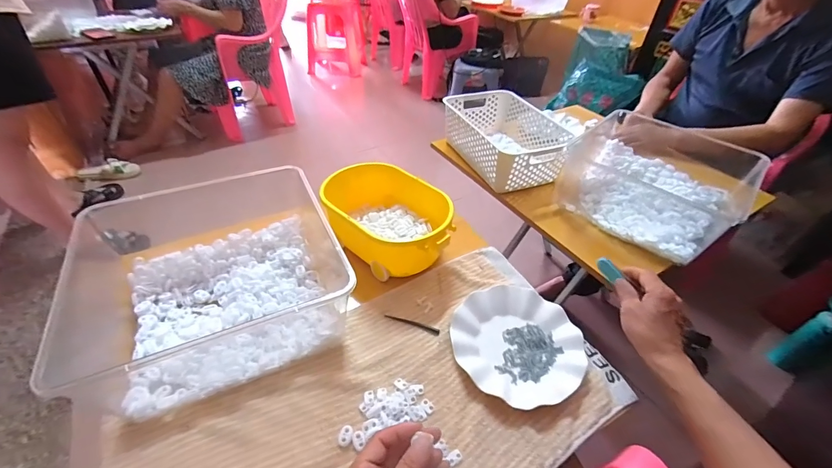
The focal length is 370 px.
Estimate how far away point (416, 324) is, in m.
0.55
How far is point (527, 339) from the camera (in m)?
0.51
